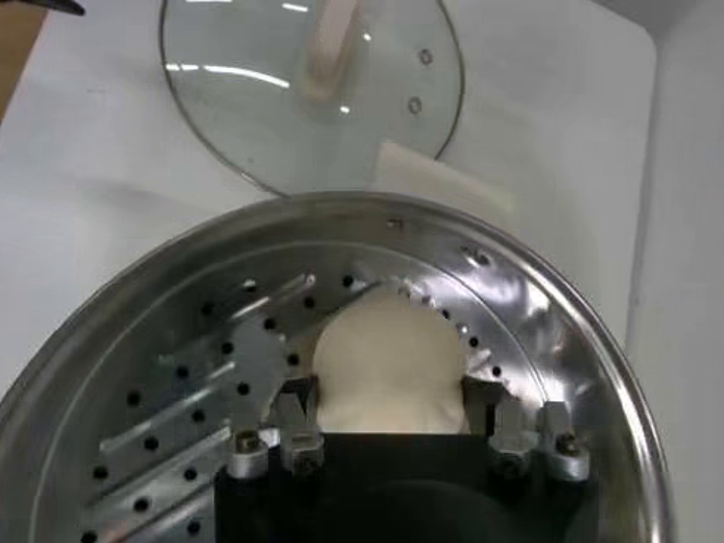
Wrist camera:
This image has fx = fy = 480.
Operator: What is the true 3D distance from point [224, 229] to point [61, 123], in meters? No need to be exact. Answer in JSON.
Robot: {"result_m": 0.24}
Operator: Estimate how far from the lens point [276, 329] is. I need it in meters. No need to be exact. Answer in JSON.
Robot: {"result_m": 0.26}
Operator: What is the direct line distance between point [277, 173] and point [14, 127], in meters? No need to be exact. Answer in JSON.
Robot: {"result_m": 0.20}
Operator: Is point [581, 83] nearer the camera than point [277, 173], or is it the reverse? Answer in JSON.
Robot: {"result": "point [277, 173]"}
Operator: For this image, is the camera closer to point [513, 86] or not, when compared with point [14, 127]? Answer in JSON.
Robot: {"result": false}
